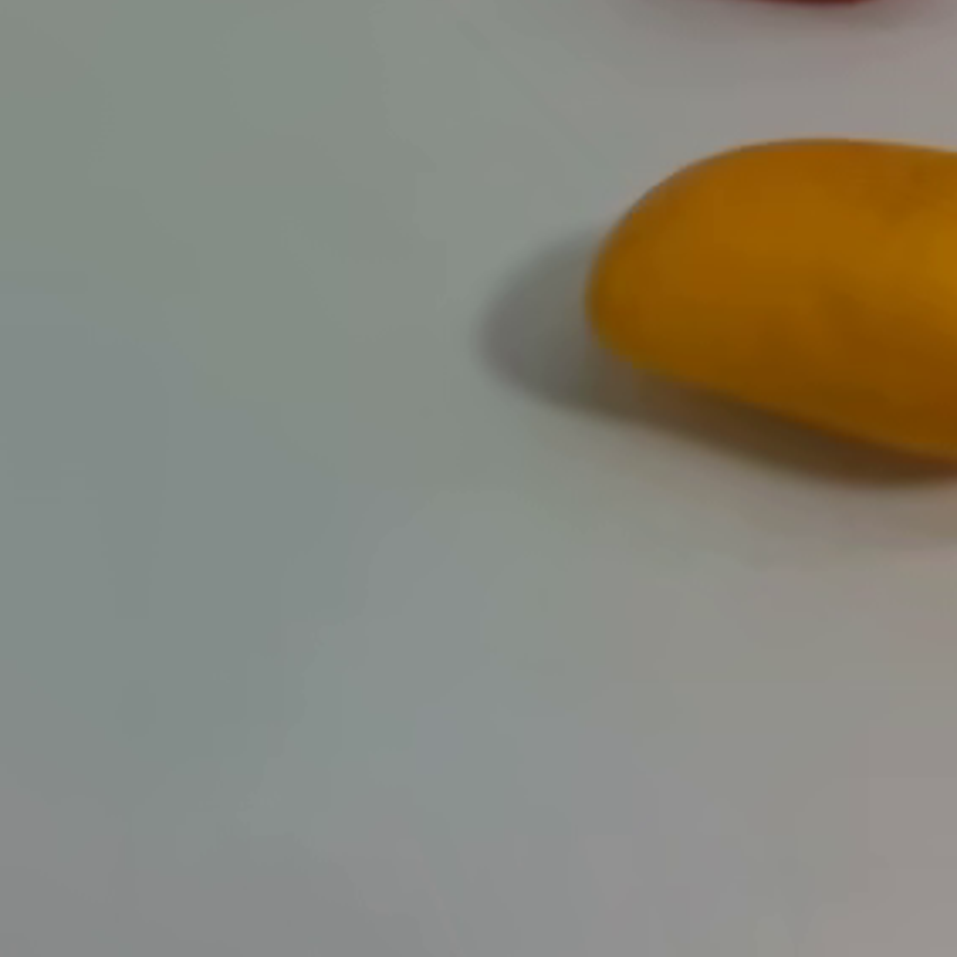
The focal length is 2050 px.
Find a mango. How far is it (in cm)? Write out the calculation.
Position in the image: (948, 306)
Edges: (872, 440), (944, 151)
Size in pixels = sqrt((944 - 872)^2 + (440 - 151)^2) = 298 px
True size: about 6.1 cm
Distance from the camera = focal length * true size / size in pixels = 2050 * 6.1 / 298 = 42.0 cm
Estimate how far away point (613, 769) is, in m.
0.387
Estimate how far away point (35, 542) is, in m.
0.430
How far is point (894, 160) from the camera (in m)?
0.419
